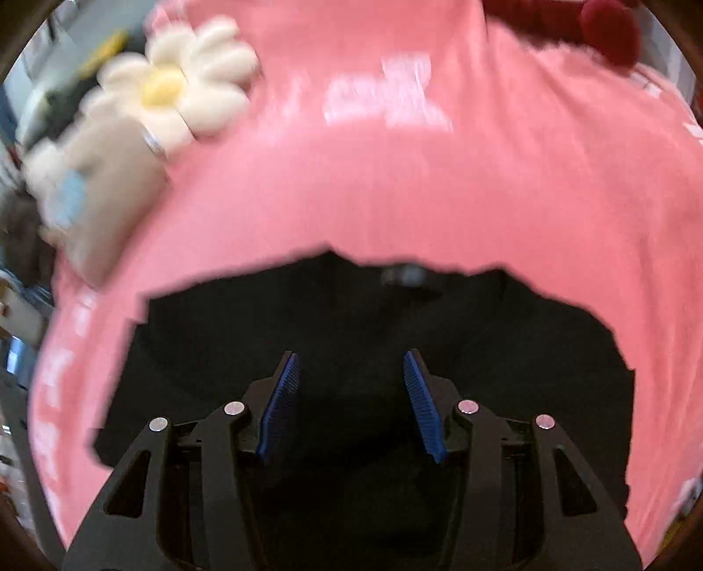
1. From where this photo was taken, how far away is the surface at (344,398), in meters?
0.147 meters.
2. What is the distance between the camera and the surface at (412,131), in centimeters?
35.3 centimeters.
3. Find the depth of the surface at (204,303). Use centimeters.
19.6 centimeters.
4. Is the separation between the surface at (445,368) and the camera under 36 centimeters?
Yes.
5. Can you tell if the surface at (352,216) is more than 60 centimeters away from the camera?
No.
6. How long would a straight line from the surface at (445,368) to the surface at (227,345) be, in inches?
5.8 inches.
